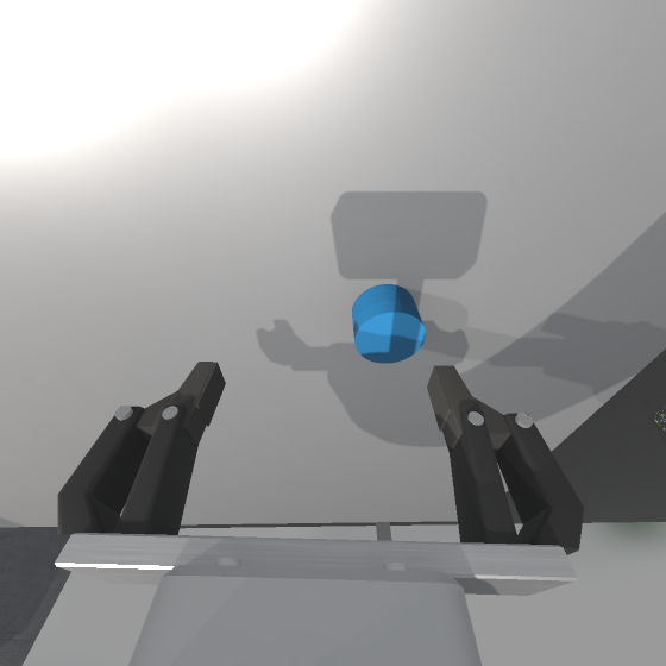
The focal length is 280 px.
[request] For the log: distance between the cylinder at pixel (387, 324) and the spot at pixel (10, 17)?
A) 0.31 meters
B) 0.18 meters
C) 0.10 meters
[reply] B) 0.18 meters
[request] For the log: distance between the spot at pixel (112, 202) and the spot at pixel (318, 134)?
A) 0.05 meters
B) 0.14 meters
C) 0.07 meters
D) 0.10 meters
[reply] D) 0.10 meters
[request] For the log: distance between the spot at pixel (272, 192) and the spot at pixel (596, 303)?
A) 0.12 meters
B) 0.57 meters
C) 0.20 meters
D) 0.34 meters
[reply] C) 0.20 meters
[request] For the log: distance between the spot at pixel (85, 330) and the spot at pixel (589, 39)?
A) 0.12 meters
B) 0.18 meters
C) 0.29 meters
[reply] C) 0.29 meters
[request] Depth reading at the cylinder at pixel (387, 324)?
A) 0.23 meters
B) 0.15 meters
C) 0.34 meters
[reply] B) 0.15 meters
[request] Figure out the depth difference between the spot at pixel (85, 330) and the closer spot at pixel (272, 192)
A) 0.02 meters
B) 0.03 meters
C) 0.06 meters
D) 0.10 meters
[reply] C) 0.06 meters
